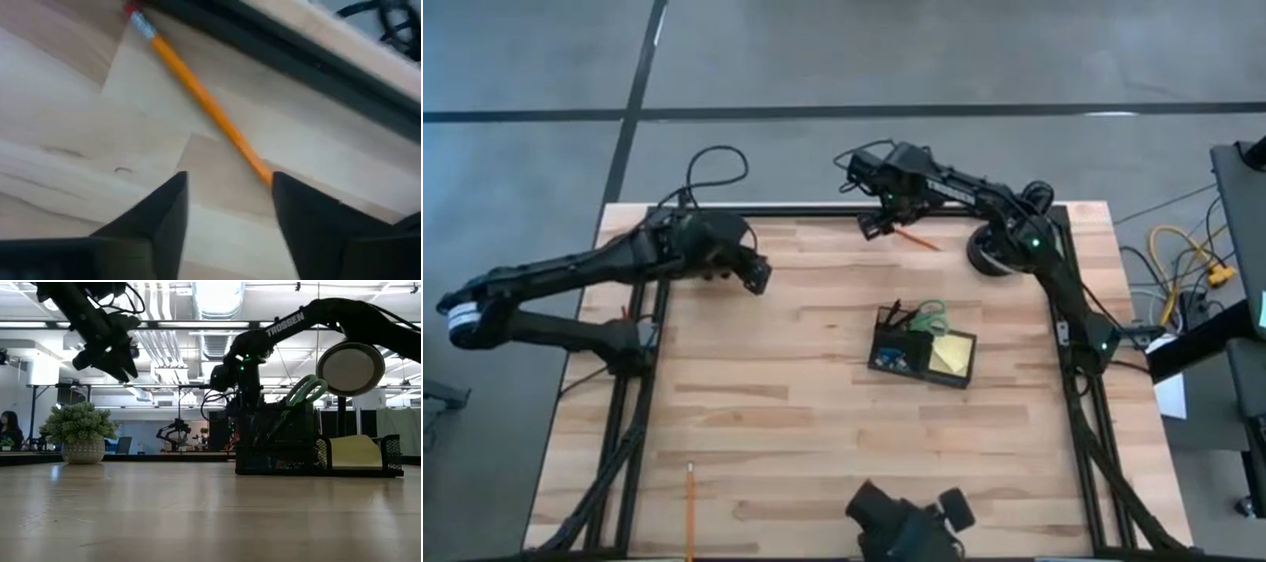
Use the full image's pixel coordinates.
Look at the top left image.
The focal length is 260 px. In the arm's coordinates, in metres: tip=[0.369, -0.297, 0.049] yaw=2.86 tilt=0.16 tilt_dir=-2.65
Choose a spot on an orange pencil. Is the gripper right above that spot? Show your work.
Orange pencil: pixel (199, 93)
Where the gripper would land: (220, 148)
Offset right in the picture ~ -0.014 m
Offset up in the picture ~ 0.033 m
Picture right, in the arm's axes = (cos(yaw), sin(yaw)) = (cos(2.86), sin(2.86)) = (-0.961, 0.278)
Picture up, in the arm's axes = (-sin(yaw), cos(yaw)) = (-0.278, -0.961)
Move = offset right * picture right + offset up * picture up = -0.014 * (-0.961, 0.278) + 0.033 * (-0.278, -0.961) = (0.004, -0.036) m
Goal = tip + move = (0.369, -0.297) + (0.004, -0.036) = (0.373, -0.333) m
Distance to move = sqrt(0.004**2 + (-0.036)**2) = 0.036 m
Lined up (within 0.02 m)? 0.036 >= 0.02, so no
